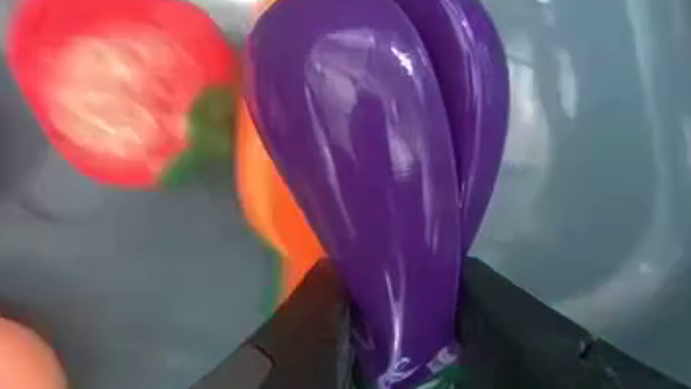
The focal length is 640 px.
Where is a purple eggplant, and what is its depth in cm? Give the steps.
Location: (342, 89)
Opposite edges: (304, 212), (454, 149)
Size in the image = √((454 - 304)² + (212 - 149)²) = 163 px
Actual size ≈ 2.3 cm
Distance = focal length × actual size / size in the image = 640 × 2.3 / 163 = 9.0 cm
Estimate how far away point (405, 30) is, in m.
0.085
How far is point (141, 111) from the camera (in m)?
0.128
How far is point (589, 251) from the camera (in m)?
0.177
